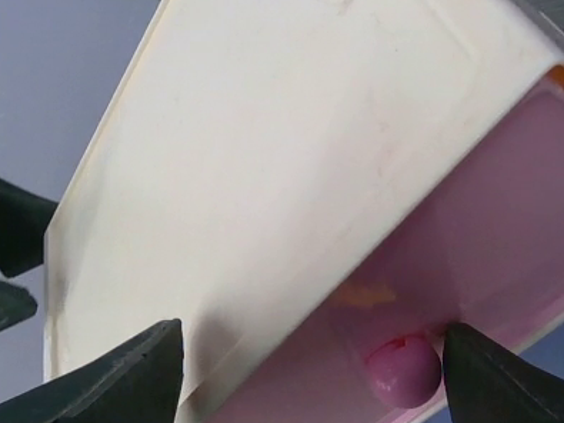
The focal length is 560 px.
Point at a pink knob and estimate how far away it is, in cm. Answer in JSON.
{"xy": [404, 369], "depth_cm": 13.3}
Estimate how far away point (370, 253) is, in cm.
11.2
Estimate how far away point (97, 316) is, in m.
0.214
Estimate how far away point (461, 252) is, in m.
0.117
